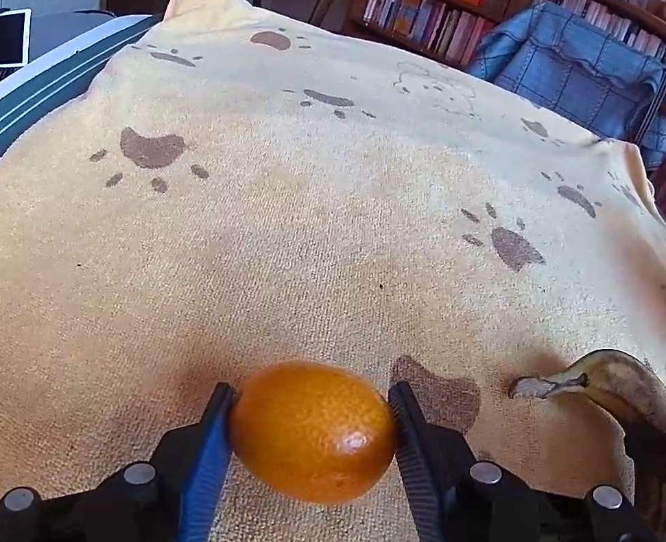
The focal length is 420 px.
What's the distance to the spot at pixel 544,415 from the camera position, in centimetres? 17.1 centimetres
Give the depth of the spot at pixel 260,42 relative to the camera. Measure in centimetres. 38.8 centimetres
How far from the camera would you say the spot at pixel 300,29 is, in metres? 0.439 metres
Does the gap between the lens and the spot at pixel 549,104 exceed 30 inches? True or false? True
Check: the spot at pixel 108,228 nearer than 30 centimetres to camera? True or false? True
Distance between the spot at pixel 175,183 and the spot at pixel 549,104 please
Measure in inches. 46.9 inches
